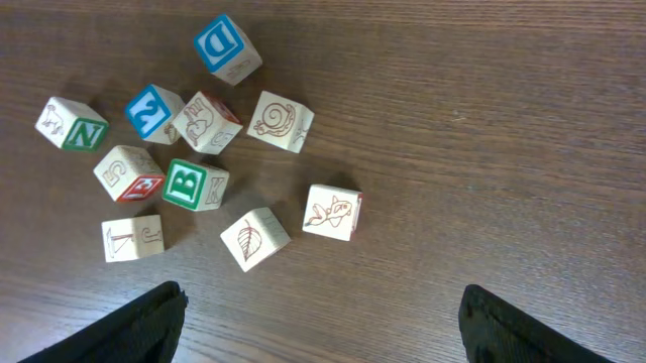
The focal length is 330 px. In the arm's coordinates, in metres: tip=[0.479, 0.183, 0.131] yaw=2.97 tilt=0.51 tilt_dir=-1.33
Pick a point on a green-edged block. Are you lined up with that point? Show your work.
Green-edged block: at (187, 174)
Going straight down, the gripper lands at: (363, 237)
Error right in the picture ≈ -0.119 m
Error up in the picture ≈ 0.042 m
Picture right, in the arm's axes = (cos(yaw), sin(yaw)) = (cos(2.97), sin(2.97)) = (-0.985, 0.171)
Picture up, in the arm's axes = (-sin(yaw), cos(yaw)) = (-0.171, -0.985)
Move = error right × picture right + error up × picture up = -0.119 × (-0.985, 0.171) + 0.042 × (-0.171, -0.985) = (0.110, -0.062) m
Goal = tip + move = (0.479, 0.183) + (0.110, -0.062) = (0.589, 0.121) m
Distance to move = √(0.110² + (-0.062)²) = 0.126 m
Lined up (within 0.02 m)? 0.126 ≥ 0.02, so no
